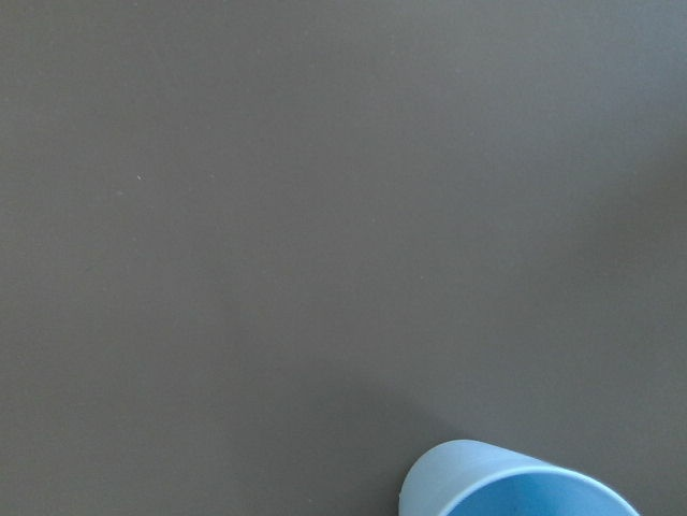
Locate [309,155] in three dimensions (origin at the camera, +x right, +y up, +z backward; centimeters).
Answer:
(-1.6, 5.0, -23.8)

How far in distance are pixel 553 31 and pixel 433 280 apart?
141 mm

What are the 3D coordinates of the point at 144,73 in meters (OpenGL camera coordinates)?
(-0.096, 0.090, -0.241)

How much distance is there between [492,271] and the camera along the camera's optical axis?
0.234 meters

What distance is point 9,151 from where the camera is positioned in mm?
234

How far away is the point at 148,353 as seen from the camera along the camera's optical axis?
0.224 metres

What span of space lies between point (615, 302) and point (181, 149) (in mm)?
217

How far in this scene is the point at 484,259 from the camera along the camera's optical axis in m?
0.235

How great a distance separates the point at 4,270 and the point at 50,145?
6.1cm

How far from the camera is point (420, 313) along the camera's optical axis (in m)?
0.231

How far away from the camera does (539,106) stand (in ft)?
0.805

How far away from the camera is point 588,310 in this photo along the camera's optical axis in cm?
23.4

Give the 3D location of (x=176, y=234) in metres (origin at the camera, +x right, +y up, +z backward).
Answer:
(-0.078, 0.012, -0.232)

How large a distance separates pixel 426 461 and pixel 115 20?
0.830 ft

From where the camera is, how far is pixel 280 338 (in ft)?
0.745

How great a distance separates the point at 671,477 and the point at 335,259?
18.2cm

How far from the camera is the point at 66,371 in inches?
8.74

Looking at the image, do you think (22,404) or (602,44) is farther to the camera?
(602,44)

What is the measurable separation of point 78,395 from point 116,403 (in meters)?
0.017

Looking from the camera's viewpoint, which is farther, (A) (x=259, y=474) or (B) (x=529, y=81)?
(B) (x=529, y=81)
